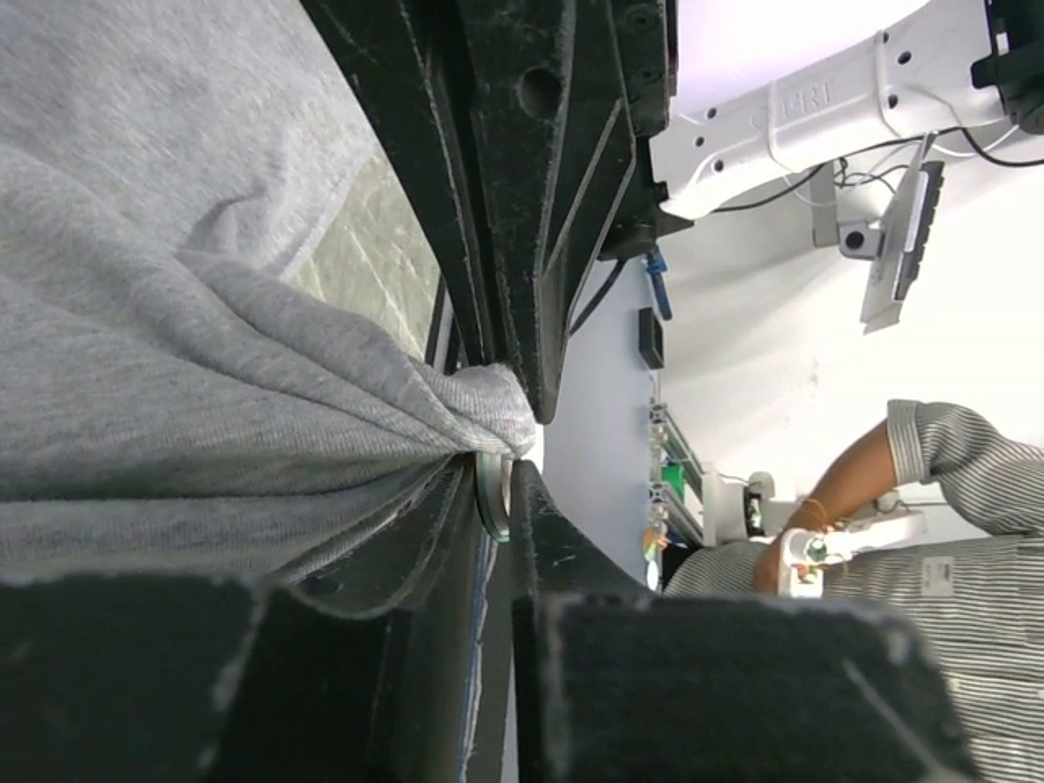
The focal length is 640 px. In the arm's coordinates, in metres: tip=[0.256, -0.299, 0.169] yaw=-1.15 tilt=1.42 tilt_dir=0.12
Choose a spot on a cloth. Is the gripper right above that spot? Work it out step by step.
Cloth: at (201, 416)
Going straight down, the gripper lands at: (102, 513)
Error right in the picture ~ -0.057 m, ignoring height (the point only appears right of the landing spot because of the viewpoint)
Error up in the picture ~ 0.000 m
Picture right, in the arm's axes = (cos(yaw), sin(yaw)) = (cos(-1.15), sin(-1.15)) = (0.408, -0.913)
Picture up, in the arm's axes = (-sin(yaw), cos(yaw)) = (0.913, 0.408)
Move = error right * picture right + error up * picture up = -0.057 * (0.408, -0.913) + 0.000 * (0.913, 0.408) = (-0.023, 0.052) m
Target = tip + move = (0.256, -0.299) + (-0.023, 0.052) = (0.233, -0.247) m
Distance to move = sqrt((-0.023)**2 + 0.052**2) = 0.057 m
Lined up (within 0.02 m)? 0.057 >= 0.02, so no
